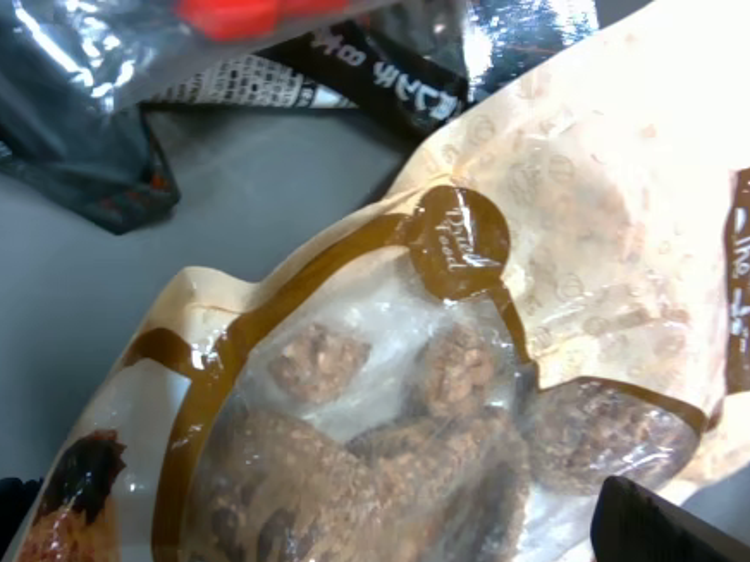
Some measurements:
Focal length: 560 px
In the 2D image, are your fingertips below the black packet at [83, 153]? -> Yes.
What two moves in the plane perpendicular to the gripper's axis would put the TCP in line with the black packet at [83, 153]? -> 3.9 cm to the left, 5.5 cm up.
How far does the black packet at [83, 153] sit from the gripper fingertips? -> Approx. 7.2 cm.
